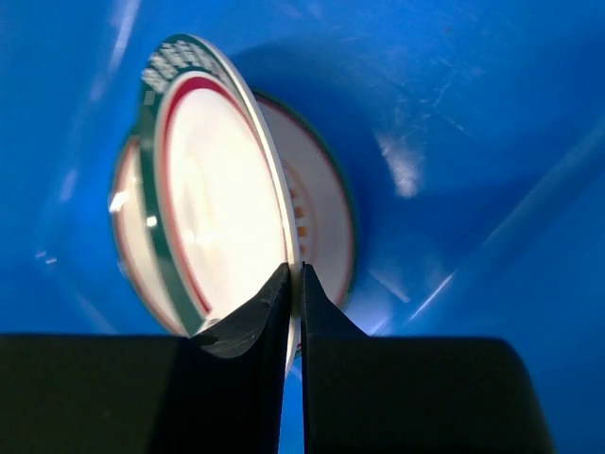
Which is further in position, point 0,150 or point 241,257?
point 0,150

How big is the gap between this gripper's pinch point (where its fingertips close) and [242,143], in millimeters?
75

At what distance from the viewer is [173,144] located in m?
0.222

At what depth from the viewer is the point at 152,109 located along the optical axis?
0.216 m

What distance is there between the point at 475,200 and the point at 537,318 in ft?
0.241

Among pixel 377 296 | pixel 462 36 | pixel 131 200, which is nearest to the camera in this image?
pixel 462 36

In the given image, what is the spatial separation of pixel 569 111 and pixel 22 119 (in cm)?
35.2

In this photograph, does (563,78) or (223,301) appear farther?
(223,301)

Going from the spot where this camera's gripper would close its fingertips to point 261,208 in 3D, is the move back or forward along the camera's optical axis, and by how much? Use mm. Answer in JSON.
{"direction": "forward", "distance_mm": 41}

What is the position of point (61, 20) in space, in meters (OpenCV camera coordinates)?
(-0.169, -0.139, 0.250)

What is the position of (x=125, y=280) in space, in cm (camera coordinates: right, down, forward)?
(-16.7, 5.0, 33.2)

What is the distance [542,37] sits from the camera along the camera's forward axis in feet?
0.584

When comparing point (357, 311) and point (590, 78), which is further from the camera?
point (357, 311)

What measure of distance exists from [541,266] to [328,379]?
0.204m

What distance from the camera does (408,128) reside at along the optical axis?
213 millimetres

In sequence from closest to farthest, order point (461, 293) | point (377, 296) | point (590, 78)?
point (590, 78)
point (461, 293)
point (377, 296)

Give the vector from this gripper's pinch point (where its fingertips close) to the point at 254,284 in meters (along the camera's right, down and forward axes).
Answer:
(-0.026, 0.015, 0.060)

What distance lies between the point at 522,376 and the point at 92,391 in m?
0.037

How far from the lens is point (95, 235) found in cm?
33.4

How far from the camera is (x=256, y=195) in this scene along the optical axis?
0.627ft

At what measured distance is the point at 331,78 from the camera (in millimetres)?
226

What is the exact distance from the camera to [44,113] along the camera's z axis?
0.282 metres

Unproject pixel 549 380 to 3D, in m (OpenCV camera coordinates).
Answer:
(0.134, 0.088, 0.206)

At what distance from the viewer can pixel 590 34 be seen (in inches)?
6.69

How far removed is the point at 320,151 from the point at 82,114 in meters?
0.213

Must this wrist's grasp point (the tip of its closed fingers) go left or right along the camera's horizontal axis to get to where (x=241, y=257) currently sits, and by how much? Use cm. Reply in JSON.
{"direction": "left", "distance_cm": 3.4}

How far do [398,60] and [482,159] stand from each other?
0.238ft
